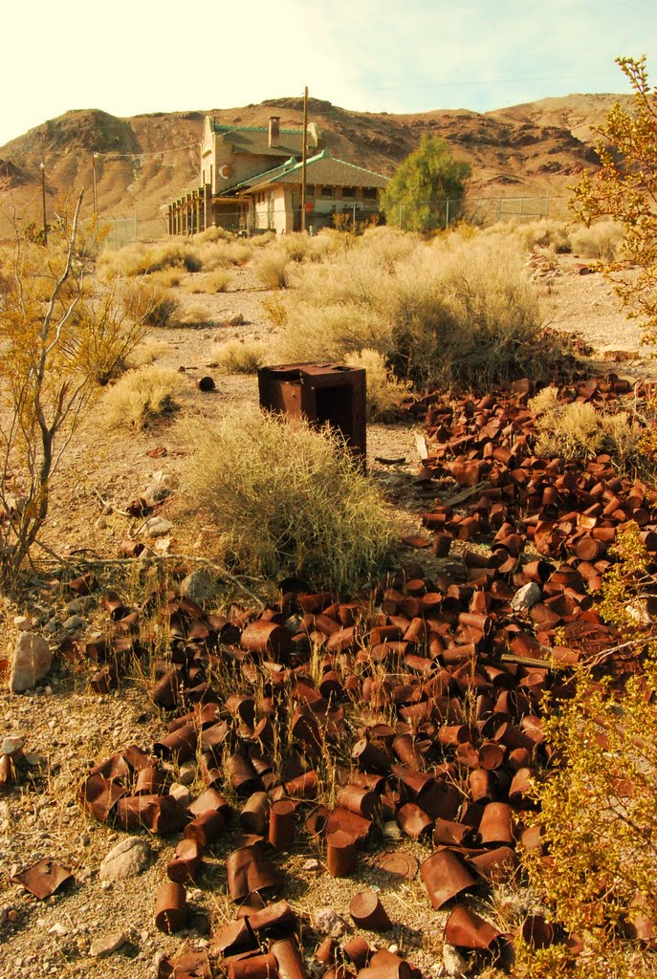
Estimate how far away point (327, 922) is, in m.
2.576
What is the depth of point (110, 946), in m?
2.545
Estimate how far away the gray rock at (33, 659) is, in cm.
399.8
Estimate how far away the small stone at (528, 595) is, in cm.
435.5
